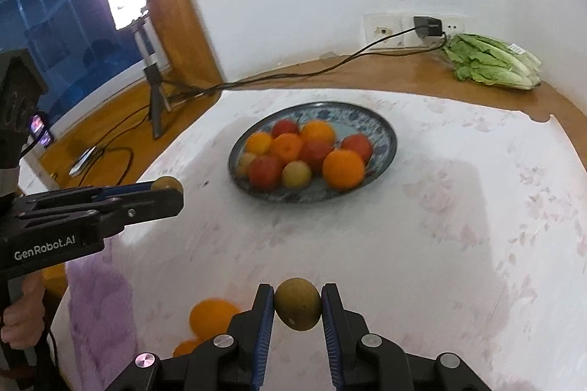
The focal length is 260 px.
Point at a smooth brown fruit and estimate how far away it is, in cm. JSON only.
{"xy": [297, 303], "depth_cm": 10.8}
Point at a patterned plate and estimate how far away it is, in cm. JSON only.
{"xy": [388, 127], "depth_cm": 25.0}
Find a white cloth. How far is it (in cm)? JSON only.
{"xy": [468, 237], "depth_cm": 17.6}
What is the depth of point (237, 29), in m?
0.417
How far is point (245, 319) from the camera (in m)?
0.093
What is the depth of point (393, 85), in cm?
35.9
